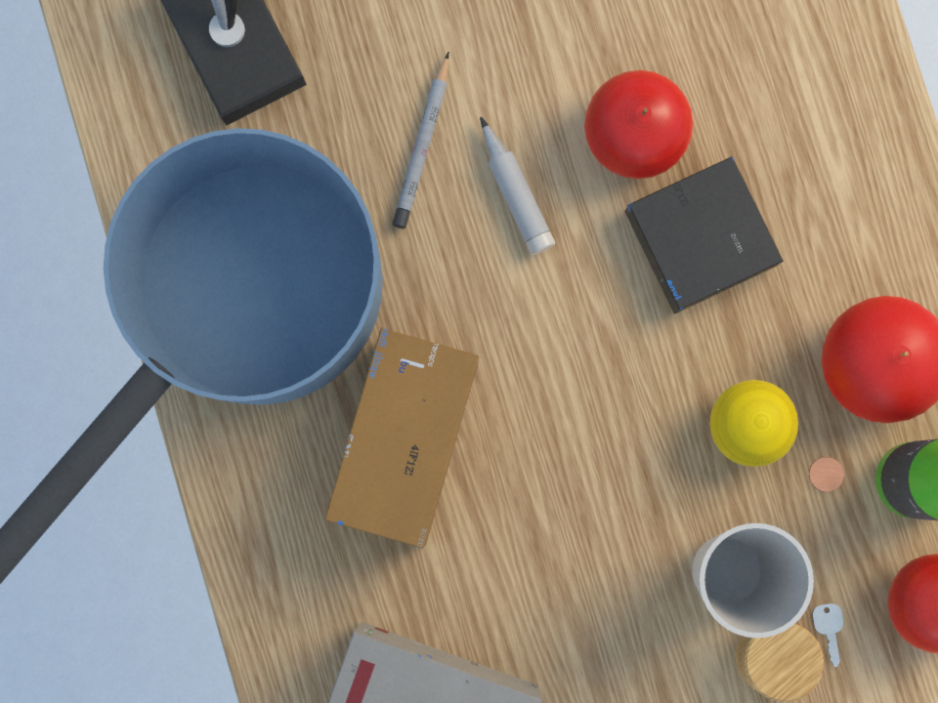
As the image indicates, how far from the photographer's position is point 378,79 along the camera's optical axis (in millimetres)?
1105

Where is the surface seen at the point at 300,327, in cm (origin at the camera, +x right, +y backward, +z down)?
(-11.3, -108.7, -1.6)

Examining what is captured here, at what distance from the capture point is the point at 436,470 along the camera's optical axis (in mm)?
1010

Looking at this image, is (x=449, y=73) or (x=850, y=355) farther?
(x=449, y=73)

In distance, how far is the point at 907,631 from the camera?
3.388 ft

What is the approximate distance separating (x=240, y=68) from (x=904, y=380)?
0.476 m

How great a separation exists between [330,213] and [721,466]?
313mm

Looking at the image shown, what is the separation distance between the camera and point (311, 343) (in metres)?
1.086

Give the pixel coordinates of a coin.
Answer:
[826, 474]

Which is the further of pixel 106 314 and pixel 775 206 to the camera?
pixel 106 314

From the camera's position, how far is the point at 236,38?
1074mm

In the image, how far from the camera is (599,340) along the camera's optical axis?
109.0cm

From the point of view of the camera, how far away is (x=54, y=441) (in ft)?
6.384

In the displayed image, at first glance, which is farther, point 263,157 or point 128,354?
point 128,354

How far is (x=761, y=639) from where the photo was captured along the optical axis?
3.395 feet

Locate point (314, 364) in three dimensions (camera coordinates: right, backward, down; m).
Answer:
(-0.104, -1.085, 0.009)

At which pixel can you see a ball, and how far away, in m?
[753,423], 1.029 m

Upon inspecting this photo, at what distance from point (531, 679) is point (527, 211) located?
0.311 meters

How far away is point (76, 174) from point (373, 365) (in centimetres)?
106.8
